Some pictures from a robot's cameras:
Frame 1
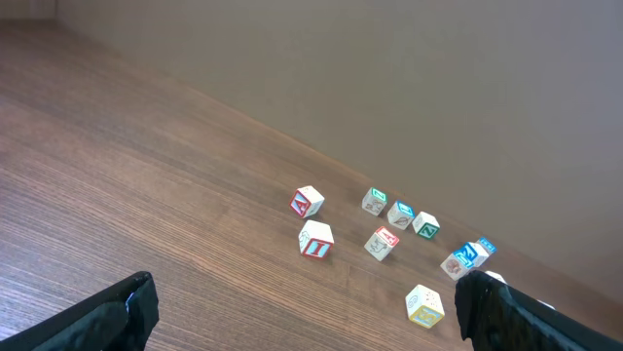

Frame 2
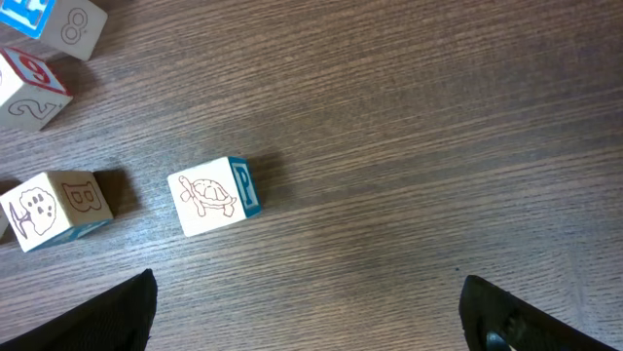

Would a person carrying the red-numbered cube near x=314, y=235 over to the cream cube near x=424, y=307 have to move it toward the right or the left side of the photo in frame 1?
right
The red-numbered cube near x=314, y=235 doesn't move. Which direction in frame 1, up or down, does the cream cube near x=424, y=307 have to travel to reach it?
up
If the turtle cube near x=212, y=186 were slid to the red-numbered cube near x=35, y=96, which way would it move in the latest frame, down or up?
up
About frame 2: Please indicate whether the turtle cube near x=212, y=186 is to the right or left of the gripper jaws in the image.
left
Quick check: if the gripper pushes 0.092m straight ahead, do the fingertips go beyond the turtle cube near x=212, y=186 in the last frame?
Yes
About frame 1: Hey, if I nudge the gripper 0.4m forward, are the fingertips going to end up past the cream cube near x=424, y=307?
Yes
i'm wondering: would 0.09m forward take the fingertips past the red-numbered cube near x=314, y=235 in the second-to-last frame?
No
